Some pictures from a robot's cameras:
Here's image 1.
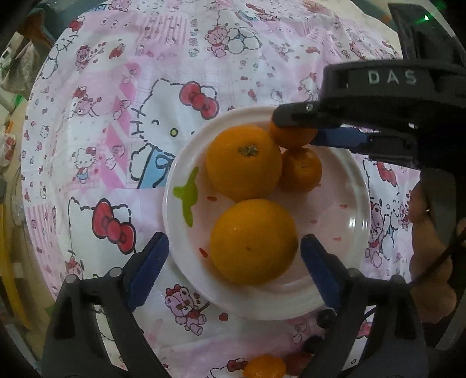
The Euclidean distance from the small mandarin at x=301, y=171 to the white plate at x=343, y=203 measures 0.071 metres.
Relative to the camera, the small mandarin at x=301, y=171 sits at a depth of 0.148 metres.
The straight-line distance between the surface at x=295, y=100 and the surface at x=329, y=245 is 0.173 metres.
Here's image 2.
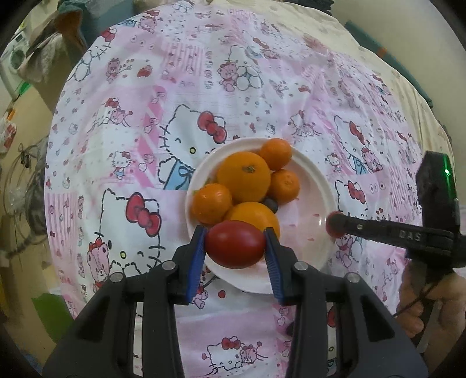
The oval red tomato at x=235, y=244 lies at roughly 0.103 metres from the camera.
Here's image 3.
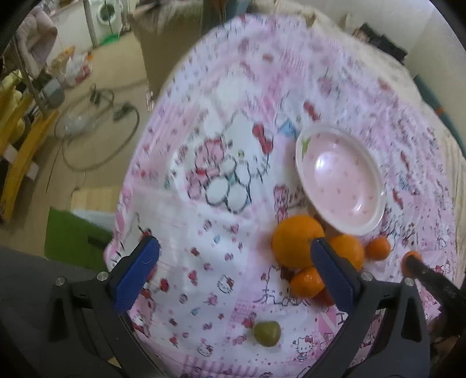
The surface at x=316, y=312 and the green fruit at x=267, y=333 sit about 0.080 metres from each other.
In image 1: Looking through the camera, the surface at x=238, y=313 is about 0.111 metres away.
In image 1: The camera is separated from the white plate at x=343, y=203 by 0.168 metres.
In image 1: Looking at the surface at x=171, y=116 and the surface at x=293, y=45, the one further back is the surface at x=293, y=45.
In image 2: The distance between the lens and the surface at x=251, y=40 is 0.365 metres.
